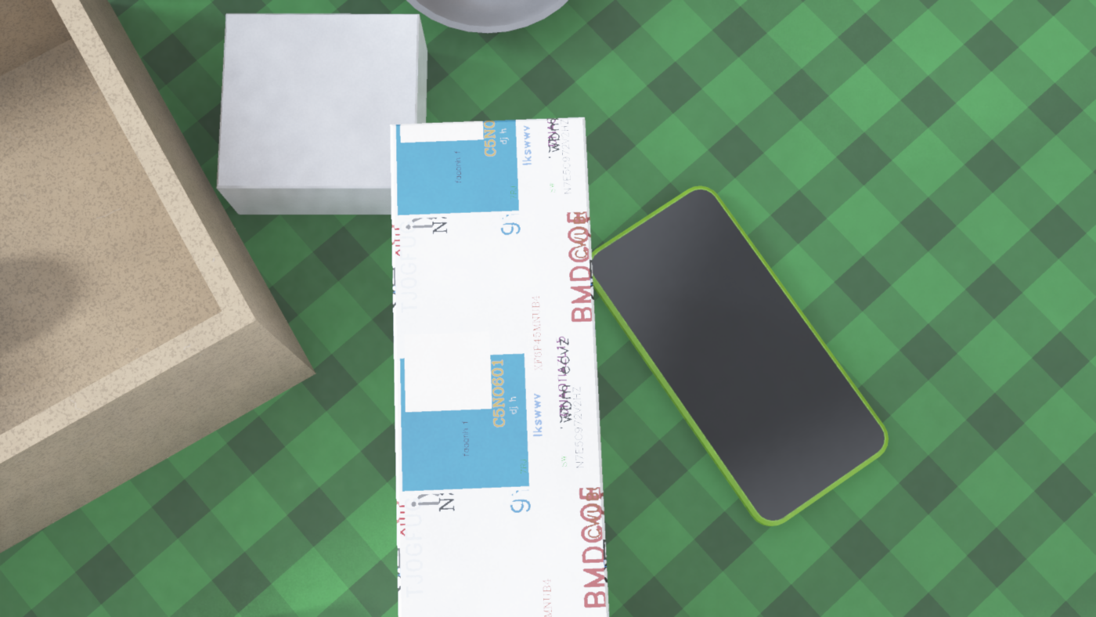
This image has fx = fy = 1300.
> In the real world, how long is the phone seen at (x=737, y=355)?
roughly 141 mm
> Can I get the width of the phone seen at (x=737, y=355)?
roughly 69 mm
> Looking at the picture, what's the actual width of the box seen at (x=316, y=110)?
roughly 85 mm
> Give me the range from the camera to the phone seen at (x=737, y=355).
roughly 559 mm
